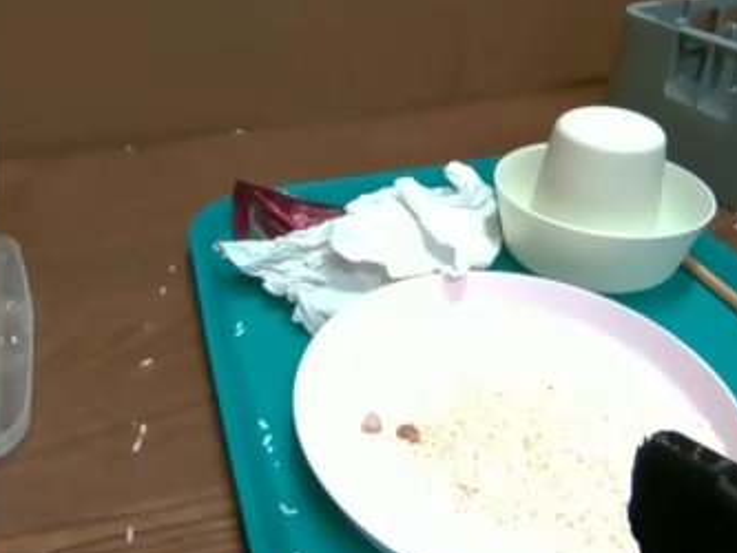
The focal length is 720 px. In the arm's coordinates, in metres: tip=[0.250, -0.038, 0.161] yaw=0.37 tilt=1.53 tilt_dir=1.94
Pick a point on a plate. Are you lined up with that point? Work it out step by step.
Plate: at (434, 332)
Going straight down, the gripper lands: below the picture
Gap right in the picture: about 0.069 m
Gap up in the picture: about 0.222 m
Picture right, in the arm's axes = (cos(yaw), sin(yaw)) = (cos(0.37), sin(0.37)) = (0.932, 0.362)
Picture up, in the arm's axes = (-sin(yaw), cos(yaw)) = (-0.362, 0.932)
Move = gap right * picture right + gap up * picture up = 0.069 * (0.932, 0.362) + 0.222 * (-0.362, 0.932) = (-0.016, 0.232) m
Target = tip + move = (0.250, -0.038) + (-0.016, 0.232) = (0.234, 0.194) m
Length of the move = sqrt((-0.016)^2 + 0.232^2) = 0.233 m
Lined up (within 0.02 m)? 0.233 >= 0.02, so no
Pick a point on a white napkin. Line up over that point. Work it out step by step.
White napkin: at (414, 228)
Going straight down, the gripper lands: below the picture
Gap right in the picture: about 0.068 m
Gap up in the picture: about 0.293 m
Picture right, in the arm's axes = (cos(yaw), sin(yaw)) = (cos(0.37), sin(0.37)) = (0.932, 0.362)
Picture up, in the arm's axes = (-sin(yaw), cos(yaw)) = (-0.362, 0.932)
Move = gap right * picture right + gap up * picture up = 0.068 * (0.932, 0.362) + 0.293 * (-0.362, 0.932) = (-0.043, 0.298) m
Target = tip + move = (0.250, -0.038) + (-0.043, 0.298) = (0.207, 0.260) m
Length of the move = sqrt((-0.043)^2 + 0.298^2) = 0.301 m
Lined up already (within 0.02 m)? 0.301 >= 0.02, so no
